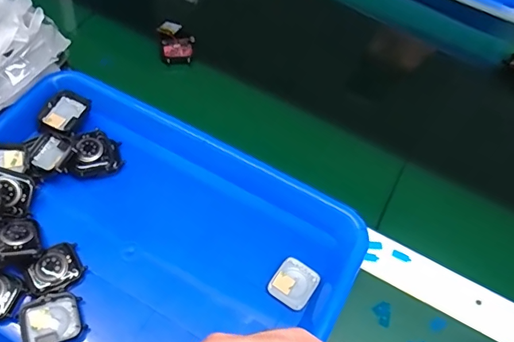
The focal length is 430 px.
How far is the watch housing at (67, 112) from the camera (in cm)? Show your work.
Edges: (74, 92), (52, 132)
Real size ≈ 4.2 cm
Apparent size = sqrt((74 - 52)^2 + (132 - 92)^2) = 46 px
Distance from the camera = focal length * real size / apparent size = 430 * 4.2 / 46 = 39.3 cm
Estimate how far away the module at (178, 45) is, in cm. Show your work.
Edges: (168, 20), (168, 65)
Real size ≈ 5.0 cm
Apparent size = 65 - 20 = 45 px
Distance from the camera = focal length * real size / apparent size = 430 * 5.0 / 45 = 47.8 cm
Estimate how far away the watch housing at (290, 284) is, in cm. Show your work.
Edges: (306, 265), (281, 302)
Real size ≈ 3.7 cm
Apparent size = sqrt((306 - 281)^2 + (302 - 265)^2) = 45 px
Distance from the camera = focal length * real size / apparent size = 430 * 3.7 / 45 = 35.4 cm
